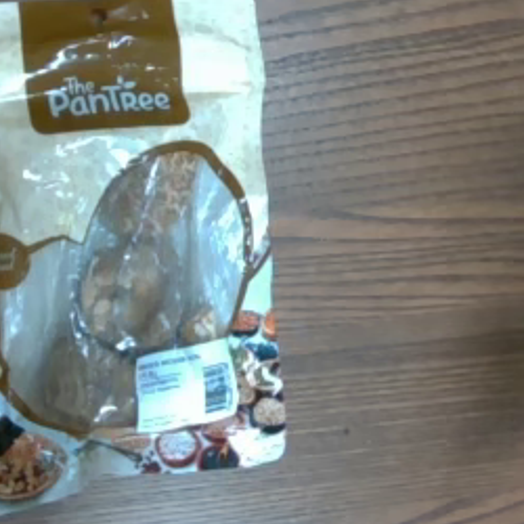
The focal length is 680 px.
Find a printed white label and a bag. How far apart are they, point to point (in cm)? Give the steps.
Printed white label: pixel (187, 376), depth ≈ 31.3 cm
Bag: pixel (93, 93), depth ≈ 29.5 cm
Gap in the image plane ≈ 13.3 cm
Depth gap = 31.3 - 29.5 = 1.8 cm
Total distance = √(gap in the image plane² + depth gap²) = √(13.3² + 1.8²) = 13.4 cm
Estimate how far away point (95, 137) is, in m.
0.29
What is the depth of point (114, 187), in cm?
29.8
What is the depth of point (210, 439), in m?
0.32
